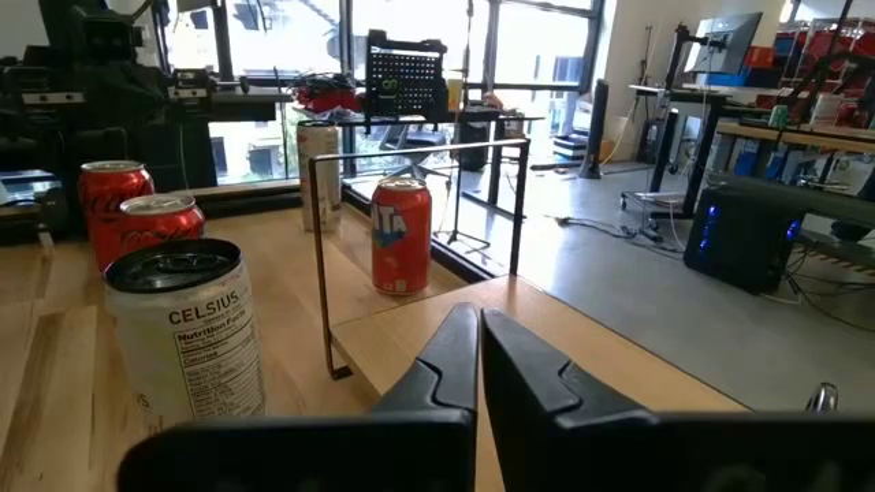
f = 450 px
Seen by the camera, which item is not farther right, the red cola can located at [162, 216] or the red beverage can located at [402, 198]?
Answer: the red cola can
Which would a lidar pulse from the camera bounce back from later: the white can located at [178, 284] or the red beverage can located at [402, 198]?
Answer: the red beverage can
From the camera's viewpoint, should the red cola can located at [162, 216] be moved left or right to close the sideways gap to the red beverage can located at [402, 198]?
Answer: right
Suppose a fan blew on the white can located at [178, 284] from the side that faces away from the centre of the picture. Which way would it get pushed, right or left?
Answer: right
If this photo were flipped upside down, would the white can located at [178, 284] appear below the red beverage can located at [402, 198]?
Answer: no
